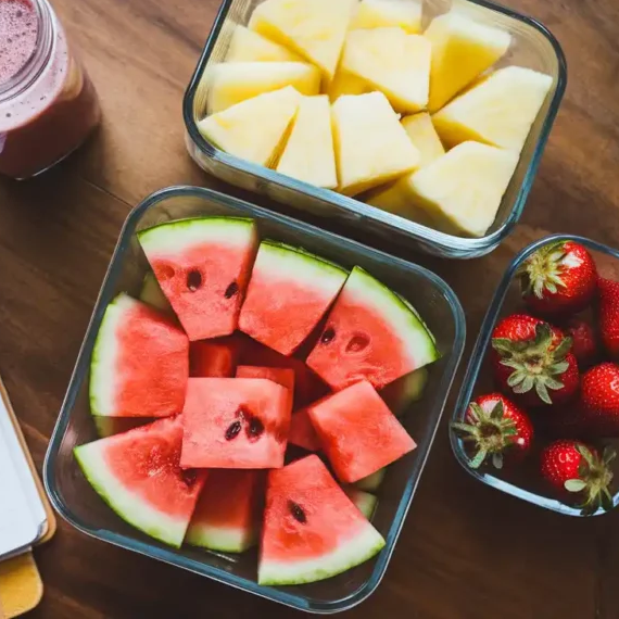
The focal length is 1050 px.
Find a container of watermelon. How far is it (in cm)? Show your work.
Position in the image: (147, 504)
Edges: (87, 533), (427, 270)
Span in the image = sqrt((427 - 87)^2 + (533 - 270)^2) = 430 px
Real span: about 20.9 cm
Distance from the camera = focal length * real span / span in the image = 1050 * 20.9 / 430 = 51.0 cm
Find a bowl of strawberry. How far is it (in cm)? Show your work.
Position in the image: (569, 375)
Edges: (522, 500), (616, 250)
Span in the image = sqrt((616 - 522)^2 + (500 - 250)^2) = 267 px
Real span: about 13.4 cm
Distance from the camera = focal length * real span / span in the image = 1050 * 13.4 / 267 = 52.7 cm
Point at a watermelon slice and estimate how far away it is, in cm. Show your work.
Position in the image: (144, 478)
Edges: (105, 438), (188, 521)
Span in the image = sqrt((188 - 105)^2 + (521 - 438)^2) = 117 px
Real span: about 5.6 cm
Distance from the camera = focal length * real span / span in the image = 1050 * 5.6 / 117 = 50.3 cm
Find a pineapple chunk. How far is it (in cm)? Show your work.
Position in the image: (495, 109)
Edges: (439, 135), (553, 83)
Span in the image = sqrt((553 - 439)^2 + (135 - 83)^2) = 125 px
Real span: about 6.1 cm
Distance from the camera = focal length * real span / span in the image = 1050 * 6.1 / 125 = 51.2 cm
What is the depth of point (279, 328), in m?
0.498
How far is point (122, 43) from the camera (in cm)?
56.0
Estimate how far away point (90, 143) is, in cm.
56.5
